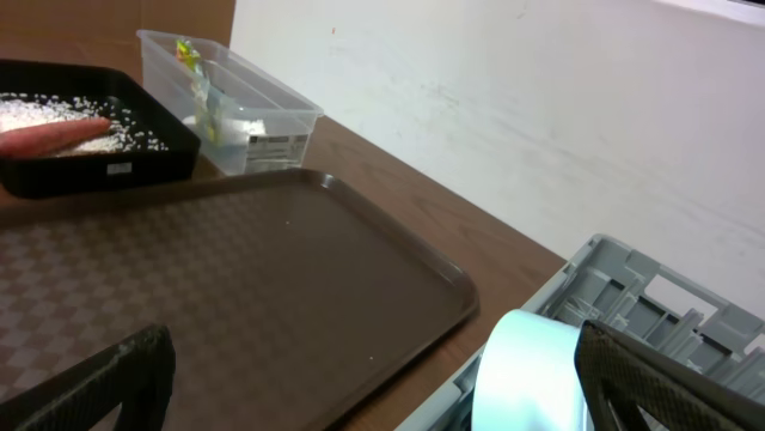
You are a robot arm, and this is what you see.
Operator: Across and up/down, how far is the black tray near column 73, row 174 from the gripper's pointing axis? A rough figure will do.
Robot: Left by 291mm, down by 46mm
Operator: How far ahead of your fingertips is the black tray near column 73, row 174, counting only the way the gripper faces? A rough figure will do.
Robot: About 272mm
